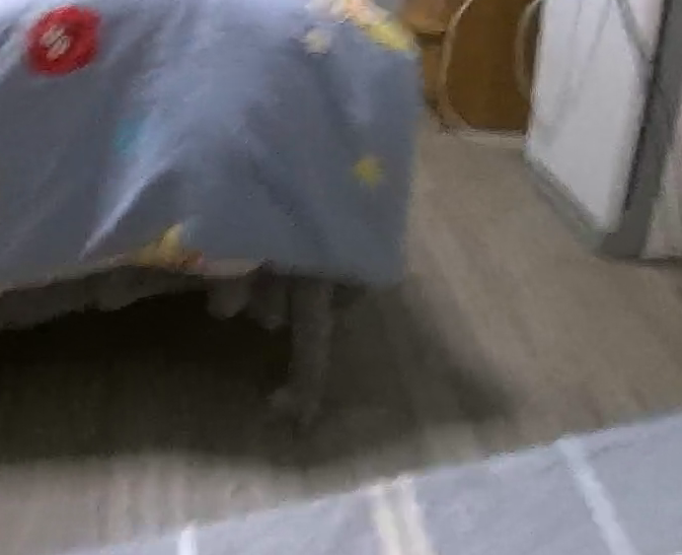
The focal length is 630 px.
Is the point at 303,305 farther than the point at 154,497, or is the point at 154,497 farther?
the point at 303,305

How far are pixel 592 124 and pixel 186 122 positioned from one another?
0.779m

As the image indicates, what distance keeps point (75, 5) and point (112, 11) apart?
4.2 cm

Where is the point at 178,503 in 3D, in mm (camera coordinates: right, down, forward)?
(-177, 235, 621)

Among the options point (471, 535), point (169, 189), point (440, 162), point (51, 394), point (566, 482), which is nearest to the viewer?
point (471, 535)

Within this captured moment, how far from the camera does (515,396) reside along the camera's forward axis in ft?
2.485

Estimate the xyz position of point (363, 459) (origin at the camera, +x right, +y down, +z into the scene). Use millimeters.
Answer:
(24, 201, 672)

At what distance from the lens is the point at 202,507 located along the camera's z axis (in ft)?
2.026

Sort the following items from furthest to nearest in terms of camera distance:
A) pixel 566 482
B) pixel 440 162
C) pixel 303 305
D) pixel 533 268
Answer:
pixel 440 162
pixel 533 268
pixel 303 305
pixel 566 482

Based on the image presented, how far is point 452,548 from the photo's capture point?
1.053 feet

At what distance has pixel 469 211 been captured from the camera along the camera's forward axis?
3.952 feet

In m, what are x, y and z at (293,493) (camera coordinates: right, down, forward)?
(-0.052, 0.227, 0.633)

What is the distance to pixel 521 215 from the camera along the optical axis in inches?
47.08

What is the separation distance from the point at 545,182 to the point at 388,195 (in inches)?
29.70

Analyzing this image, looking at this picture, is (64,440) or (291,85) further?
(64,440)

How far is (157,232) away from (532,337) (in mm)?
542

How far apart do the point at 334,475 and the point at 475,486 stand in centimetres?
32.2

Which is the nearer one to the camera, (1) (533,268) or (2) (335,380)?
(2) (335,380)

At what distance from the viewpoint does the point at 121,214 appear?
0.585 meters

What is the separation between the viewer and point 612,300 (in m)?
0.948

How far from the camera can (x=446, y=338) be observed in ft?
2.816

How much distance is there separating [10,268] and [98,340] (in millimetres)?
283

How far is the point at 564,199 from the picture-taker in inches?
46.93
